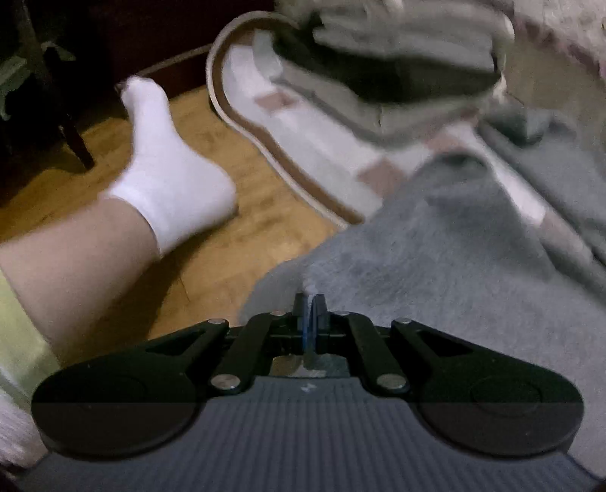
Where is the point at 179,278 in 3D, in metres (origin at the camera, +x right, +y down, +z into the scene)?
(-0.127, 0.034, 0.257)

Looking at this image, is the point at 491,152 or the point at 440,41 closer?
the point at 440,41

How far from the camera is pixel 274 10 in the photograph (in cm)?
42.5

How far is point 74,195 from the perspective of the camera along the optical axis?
13.42 inches

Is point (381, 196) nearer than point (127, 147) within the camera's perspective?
Yes

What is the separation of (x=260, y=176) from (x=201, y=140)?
0.452ft

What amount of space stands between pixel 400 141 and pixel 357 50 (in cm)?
13.7

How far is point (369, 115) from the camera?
1.075ft

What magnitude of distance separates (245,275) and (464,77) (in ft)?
1.299

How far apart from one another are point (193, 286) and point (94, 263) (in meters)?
0.106

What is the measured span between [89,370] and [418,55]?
0.380 meters

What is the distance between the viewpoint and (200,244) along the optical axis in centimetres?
27.9

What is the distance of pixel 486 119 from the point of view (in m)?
0.349

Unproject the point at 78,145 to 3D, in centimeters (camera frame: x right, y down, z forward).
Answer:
(-37.0, -15.9, 32.2)

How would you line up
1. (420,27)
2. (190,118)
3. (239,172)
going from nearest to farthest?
(420,27) < (239,172) < (190,118)

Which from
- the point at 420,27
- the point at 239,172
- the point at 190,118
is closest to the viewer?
the point at 420,27

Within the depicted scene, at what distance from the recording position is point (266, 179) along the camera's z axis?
1.063ft

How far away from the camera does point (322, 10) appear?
29.7cm

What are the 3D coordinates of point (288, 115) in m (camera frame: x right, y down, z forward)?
(-0.030, -0.190, 0.392)

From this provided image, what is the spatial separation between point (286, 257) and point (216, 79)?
35.0 centimetres

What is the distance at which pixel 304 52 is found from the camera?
1.180 ft

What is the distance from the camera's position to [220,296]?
24.7cm
